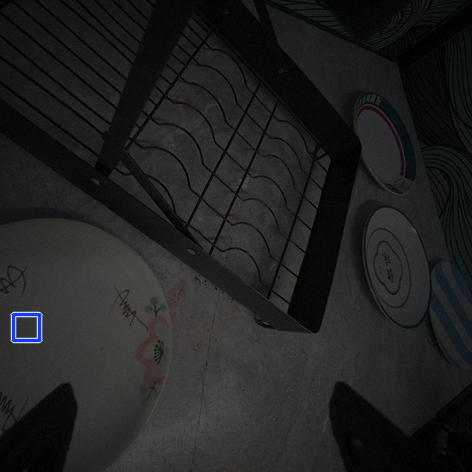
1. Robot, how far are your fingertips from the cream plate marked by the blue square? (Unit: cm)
The fingertips are 18.9 cm from the cream plate marked by the blue square.
